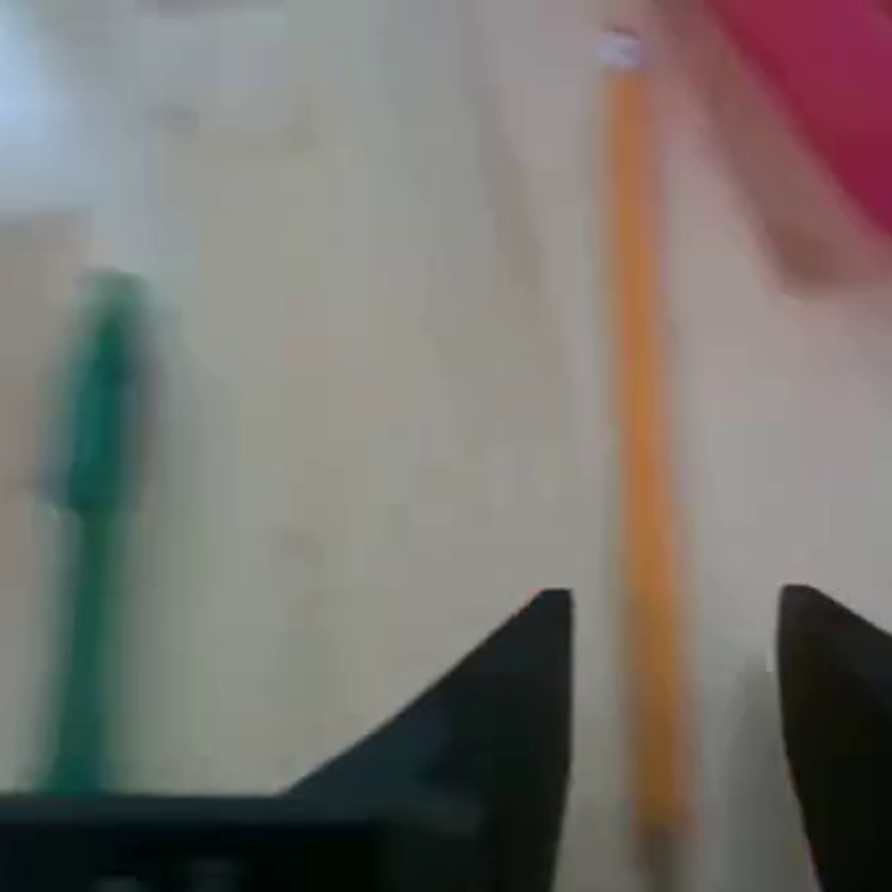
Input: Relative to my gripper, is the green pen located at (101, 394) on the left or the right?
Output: left
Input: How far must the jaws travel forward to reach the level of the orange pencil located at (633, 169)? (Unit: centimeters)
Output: 10.0cm
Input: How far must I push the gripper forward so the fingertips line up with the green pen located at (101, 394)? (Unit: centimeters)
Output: 5.4cm
